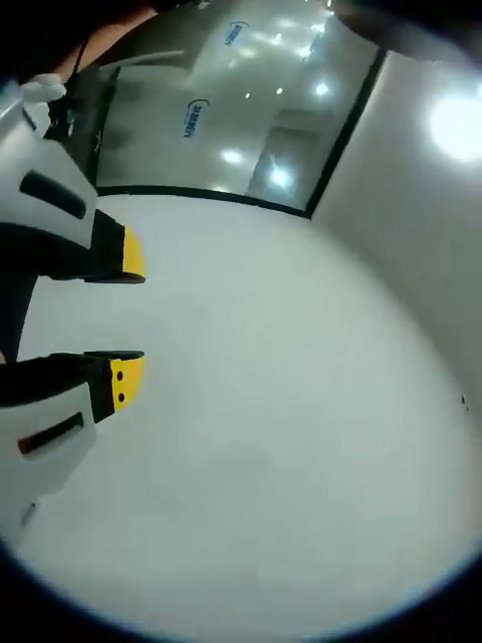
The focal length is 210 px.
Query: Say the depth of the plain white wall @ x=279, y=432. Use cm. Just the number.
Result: 32.6
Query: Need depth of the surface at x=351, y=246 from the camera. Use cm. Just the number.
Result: 126.5
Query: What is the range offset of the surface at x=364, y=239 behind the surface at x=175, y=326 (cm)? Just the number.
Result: 75.7
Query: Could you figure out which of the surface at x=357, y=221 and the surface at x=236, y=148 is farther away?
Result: surface at x=357, y=221
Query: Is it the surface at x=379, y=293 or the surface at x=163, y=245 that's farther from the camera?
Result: surface at x=379, y=293
